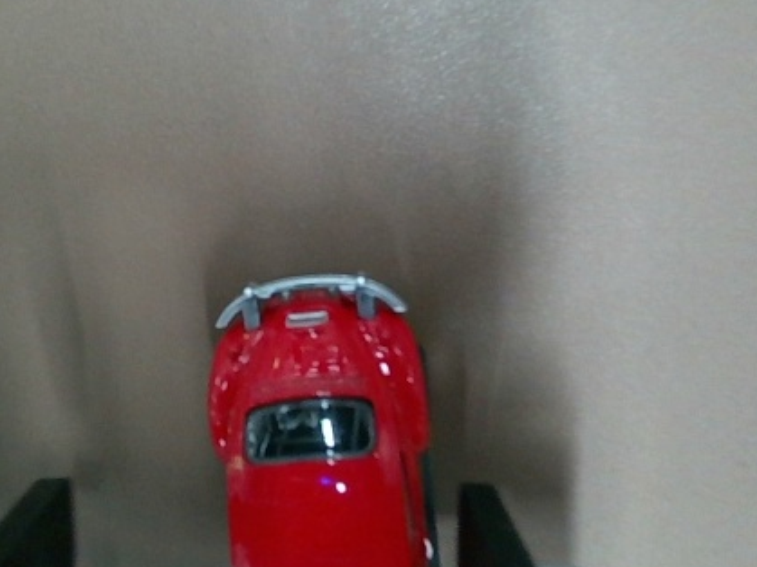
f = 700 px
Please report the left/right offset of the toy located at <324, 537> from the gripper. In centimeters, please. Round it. right: 1
